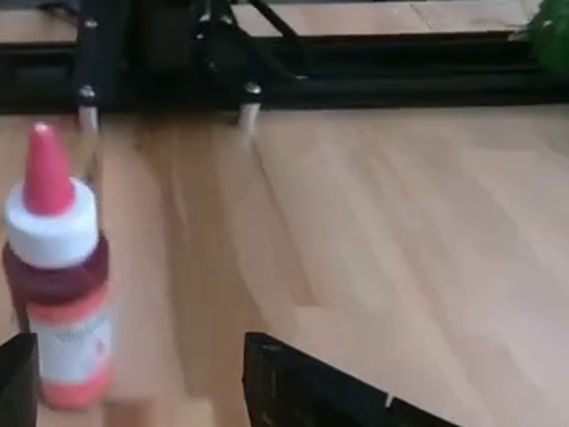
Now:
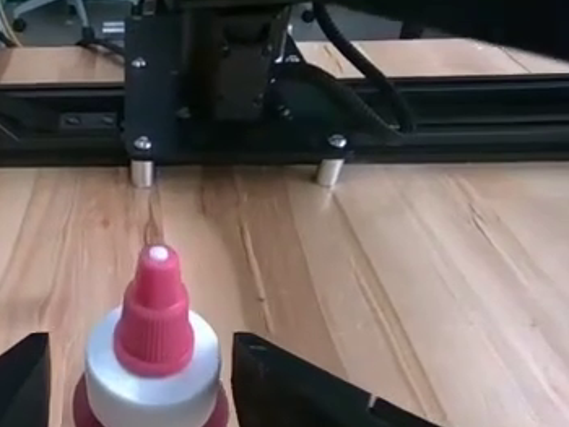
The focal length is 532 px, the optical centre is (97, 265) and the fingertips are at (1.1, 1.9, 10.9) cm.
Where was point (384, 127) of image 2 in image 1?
[291, 76]
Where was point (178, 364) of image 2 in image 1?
[65, 209]
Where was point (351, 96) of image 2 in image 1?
[263, 49]
